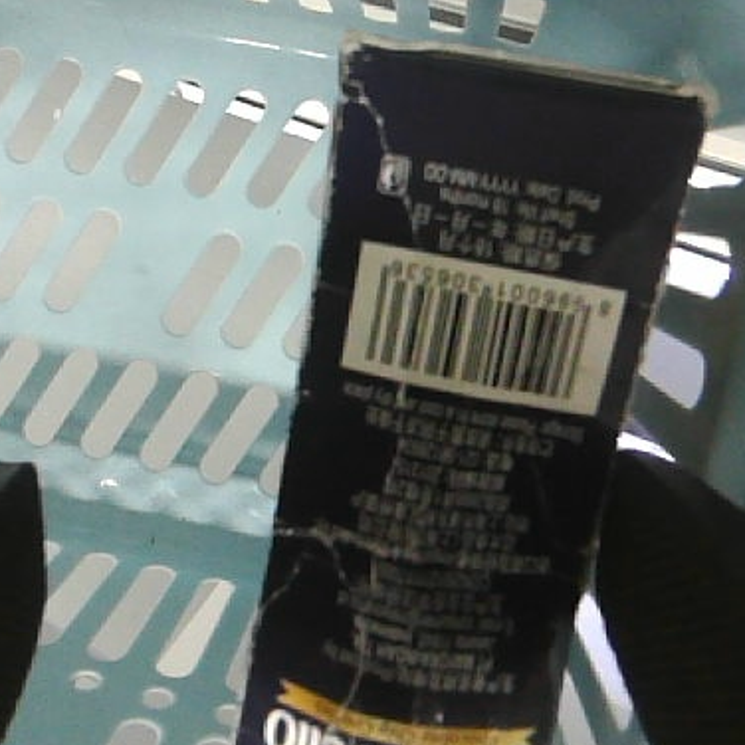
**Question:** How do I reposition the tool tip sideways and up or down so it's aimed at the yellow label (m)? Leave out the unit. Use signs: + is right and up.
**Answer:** +0.005, -0.018

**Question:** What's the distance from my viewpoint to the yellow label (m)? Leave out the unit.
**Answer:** 0.115

